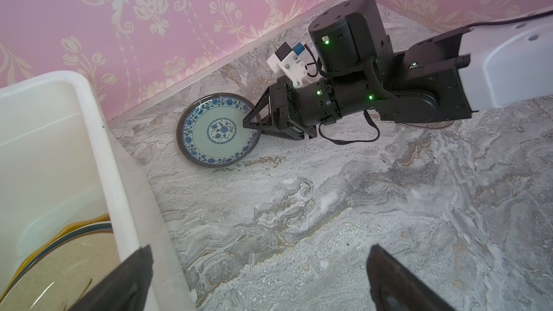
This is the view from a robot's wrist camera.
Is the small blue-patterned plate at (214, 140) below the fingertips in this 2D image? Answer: no
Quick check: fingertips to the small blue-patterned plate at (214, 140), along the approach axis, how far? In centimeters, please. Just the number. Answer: 28.7
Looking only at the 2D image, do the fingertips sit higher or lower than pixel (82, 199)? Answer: lower
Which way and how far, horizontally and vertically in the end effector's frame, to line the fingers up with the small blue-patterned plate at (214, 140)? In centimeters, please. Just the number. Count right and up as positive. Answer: (-8.0, -10.4)
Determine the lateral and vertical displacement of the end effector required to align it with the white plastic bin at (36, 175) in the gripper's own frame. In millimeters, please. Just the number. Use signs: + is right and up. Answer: (-294, -92)
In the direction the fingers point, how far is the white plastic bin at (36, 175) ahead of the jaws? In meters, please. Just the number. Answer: 0.174
